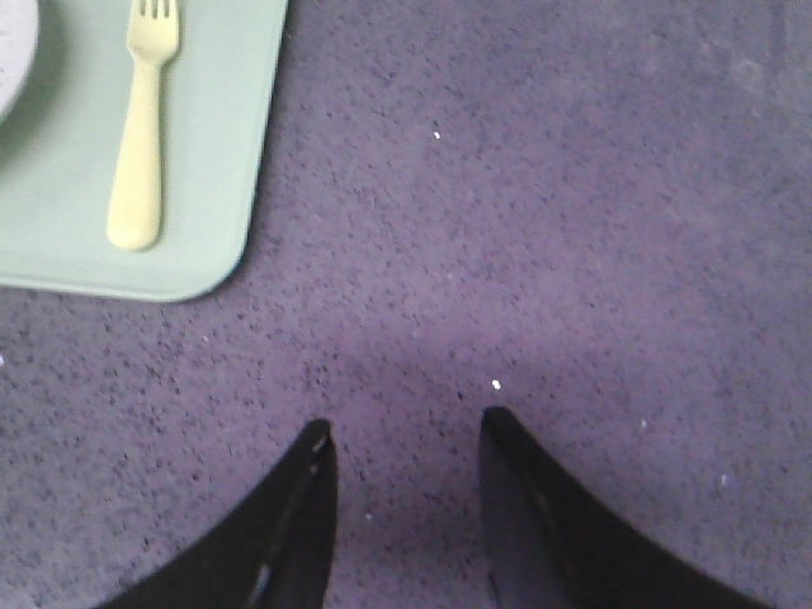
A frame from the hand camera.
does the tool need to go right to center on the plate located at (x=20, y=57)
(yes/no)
no
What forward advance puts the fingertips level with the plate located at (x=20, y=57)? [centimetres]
21.6
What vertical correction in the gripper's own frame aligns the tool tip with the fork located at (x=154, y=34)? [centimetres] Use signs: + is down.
-8.0
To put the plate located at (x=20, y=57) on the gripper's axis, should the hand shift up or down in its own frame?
up
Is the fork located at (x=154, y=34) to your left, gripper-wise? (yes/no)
yes
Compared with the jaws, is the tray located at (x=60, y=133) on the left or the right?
left
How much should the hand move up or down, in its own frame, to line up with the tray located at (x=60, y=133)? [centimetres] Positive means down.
-3.4
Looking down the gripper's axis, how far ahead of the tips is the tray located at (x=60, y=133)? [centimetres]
21.5
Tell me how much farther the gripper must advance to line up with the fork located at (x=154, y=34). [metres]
0.261
